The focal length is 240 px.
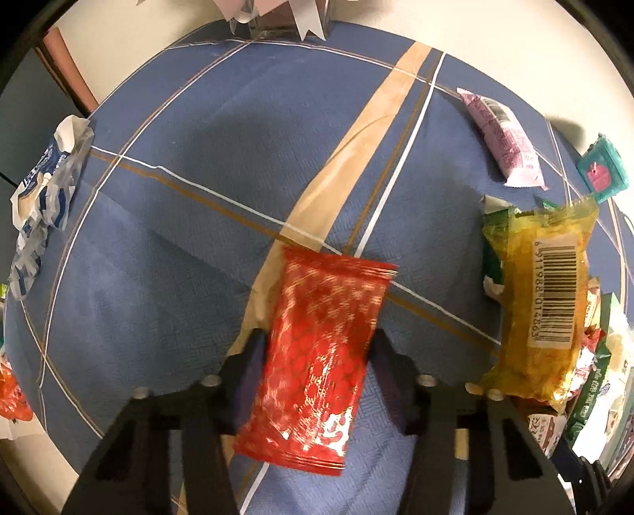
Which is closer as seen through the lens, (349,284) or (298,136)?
(349,284)

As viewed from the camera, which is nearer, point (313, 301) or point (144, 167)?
point (313, 301)

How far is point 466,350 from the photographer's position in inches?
4.77

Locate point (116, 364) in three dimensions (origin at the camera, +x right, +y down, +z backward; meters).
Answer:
(-0.136, 0.063, -0.116)

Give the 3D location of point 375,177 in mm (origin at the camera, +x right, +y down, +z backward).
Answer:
(38, -61, -146)

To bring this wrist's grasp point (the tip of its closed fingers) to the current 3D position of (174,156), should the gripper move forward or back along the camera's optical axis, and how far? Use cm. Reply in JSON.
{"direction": "forward", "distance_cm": 2.2}

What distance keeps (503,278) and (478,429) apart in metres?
0.09

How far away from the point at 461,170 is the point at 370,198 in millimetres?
85

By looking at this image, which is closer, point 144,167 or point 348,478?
point 348,478

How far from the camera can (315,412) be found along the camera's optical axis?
10.7cm

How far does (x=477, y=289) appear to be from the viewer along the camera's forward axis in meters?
0.13

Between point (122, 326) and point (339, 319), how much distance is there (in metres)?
0.14

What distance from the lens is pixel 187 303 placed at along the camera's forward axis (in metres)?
0.13

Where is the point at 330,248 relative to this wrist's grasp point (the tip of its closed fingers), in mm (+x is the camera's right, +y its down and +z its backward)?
(8, -48, -4)

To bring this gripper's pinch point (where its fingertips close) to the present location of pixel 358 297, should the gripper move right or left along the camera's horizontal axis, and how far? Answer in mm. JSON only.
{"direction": "right", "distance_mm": 21}

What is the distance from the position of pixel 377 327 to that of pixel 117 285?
17.3 cm

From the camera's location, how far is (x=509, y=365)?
0.09 meters

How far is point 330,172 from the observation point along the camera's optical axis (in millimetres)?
146

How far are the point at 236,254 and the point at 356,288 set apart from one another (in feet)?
0.23

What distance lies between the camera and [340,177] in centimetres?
14.5

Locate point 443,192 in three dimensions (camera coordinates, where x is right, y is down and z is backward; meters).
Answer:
(0.088, -0.055, -0.145)

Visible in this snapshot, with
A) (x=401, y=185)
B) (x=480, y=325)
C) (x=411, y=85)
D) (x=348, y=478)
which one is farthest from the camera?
(x=411, y=85)

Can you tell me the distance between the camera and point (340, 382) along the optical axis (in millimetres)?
110

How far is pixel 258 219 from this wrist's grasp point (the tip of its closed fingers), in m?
0.07

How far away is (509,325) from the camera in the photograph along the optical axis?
0.09 meters

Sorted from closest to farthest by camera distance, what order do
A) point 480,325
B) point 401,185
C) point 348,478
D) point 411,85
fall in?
point 348,478
point 480,325
point 401,185
point 411,85

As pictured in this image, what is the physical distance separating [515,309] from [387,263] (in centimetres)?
7.3
